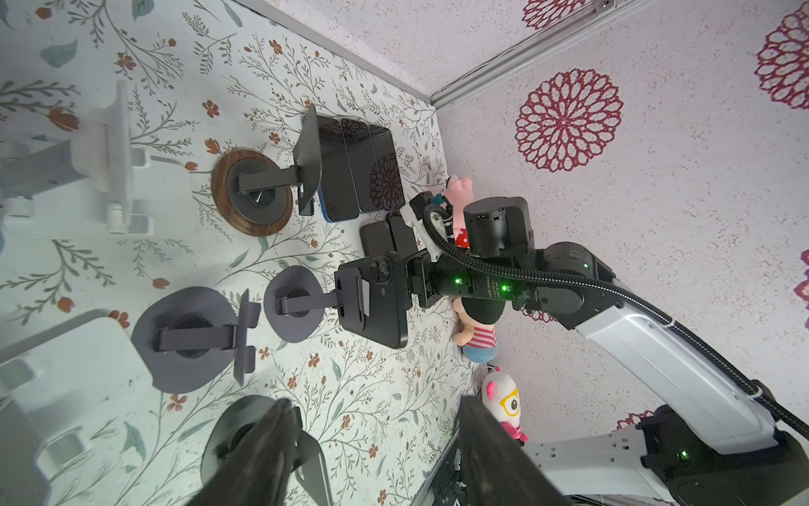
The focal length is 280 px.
[request] Which border of the frame, left or right, lies furthest from the grey disc-based stand @ (189, 334)?
[reply] right
[request] If something struck the grey disc-based stand @ (189, 334) on its left as seen in the photo, would the grey disc-based stand @ (189, 334) move toward the edge or the middle of the frame?
[reply] the middle
[request] Swiping the phone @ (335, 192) toward the gripper: left or right, from the camera's view?
[reply] right
